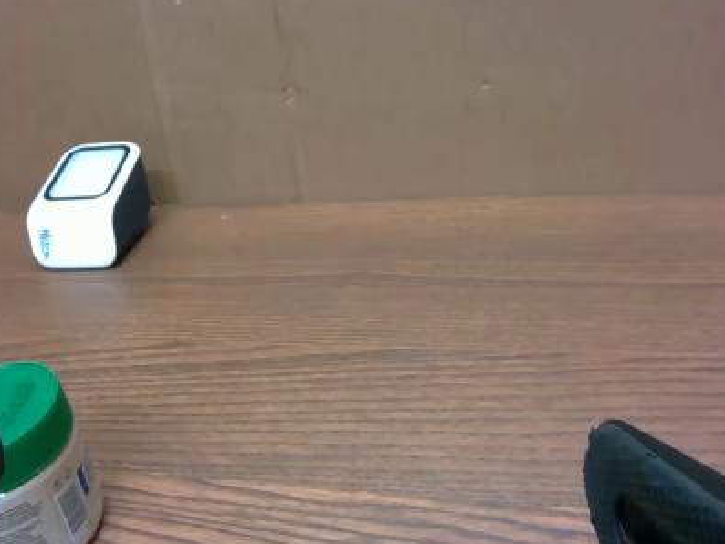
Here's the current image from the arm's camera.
Relative to where the gripper currently aims, the jar lies 12 centimetres left and 15 centimetres down.
The jar lies ahead of the gripper tips, along the gripper axis, by 12 centimetres.
